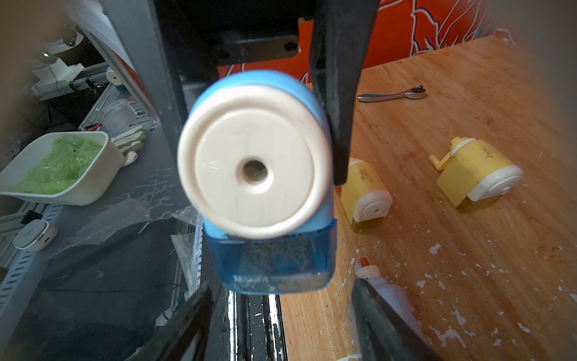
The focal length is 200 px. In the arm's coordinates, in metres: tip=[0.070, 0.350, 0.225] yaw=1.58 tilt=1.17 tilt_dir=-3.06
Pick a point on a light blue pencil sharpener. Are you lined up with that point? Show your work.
Light blue pencil sharpener: pixel (255, 155)
Spot straight below the gripper: (309, 334)
Offset right in the image ≈ 0.001 m
Offset up in the image ≈ 0.020 m
Image right, in the arm's axes = (cos(yaw), sin(yaw)) = (cos(1.58), sin(1.58)) = (-0.009, 1.000)
Image up, in the arm's axes = (-sin(yaw), cos(yaw)) = (-1.000, -0.009)
Move = offset right × image right + offset up × image up = 0.001 × (-0.009, 1.000) + 0.020 × (-1.000, -0.009) = (-0.020, 0.001) m
Goal = tip + move = (0.070, 0.350) + (-0.020, 0.001) = (0.050, 0.351) m
Distance to move = √((-0.020)² + 0.001²) = 0.02002 m
Lined up (within 0.02 m)? 0.02002 ≥ 0.02, so no
